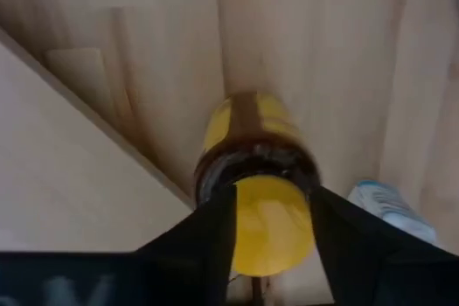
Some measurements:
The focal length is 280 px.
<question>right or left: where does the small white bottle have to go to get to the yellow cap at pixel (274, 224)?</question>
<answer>Left</answer>
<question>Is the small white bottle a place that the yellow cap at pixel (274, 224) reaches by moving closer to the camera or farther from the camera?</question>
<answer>Farther</answer>
